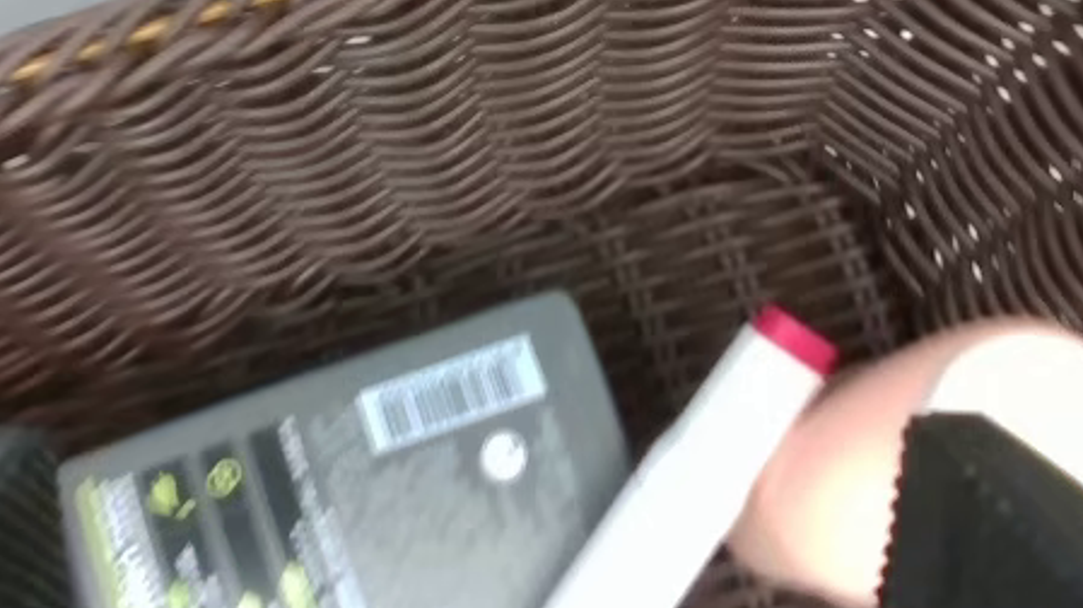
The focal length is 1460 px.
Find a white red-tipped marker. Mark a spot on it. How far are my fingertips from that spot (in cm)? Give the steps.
Where the fingertips would meet: at (473, 470), depth ≈ 12.4 cm
White red-tipped marker: at (674, 503), depth ≈ 23.4 cm
Forward = object depth - fingertip depth = 23.4 - 12.4 = 11.0 cm
Right of the fingertips ≈ 3.5 cm
Down from the fingertips ≈ 3.2 cm
Distance = √(forward² + right² + down²) = √(11.0² + 3.5² + 3.2²) = 12.0 cm
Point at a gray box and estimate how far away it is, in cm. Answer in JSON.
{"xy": [350, 515], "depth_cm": 25.5}
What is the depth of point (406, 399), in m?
0.258
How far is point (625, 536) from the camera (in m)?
0.237
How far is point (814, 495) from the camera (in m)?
0.208
